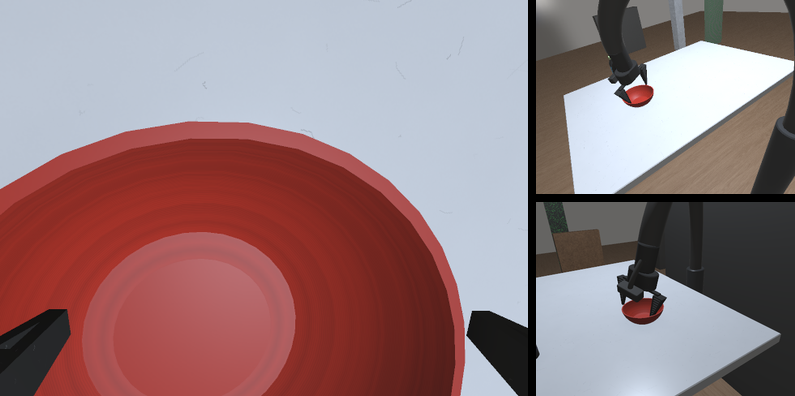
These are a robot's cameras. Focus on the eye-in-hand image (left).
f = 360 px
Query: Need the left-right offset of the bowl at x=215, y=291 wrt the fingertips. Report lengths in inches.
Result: left: 0.6
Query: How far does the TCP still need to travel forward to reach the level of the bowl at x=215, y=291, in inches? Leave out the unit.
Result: 0.8
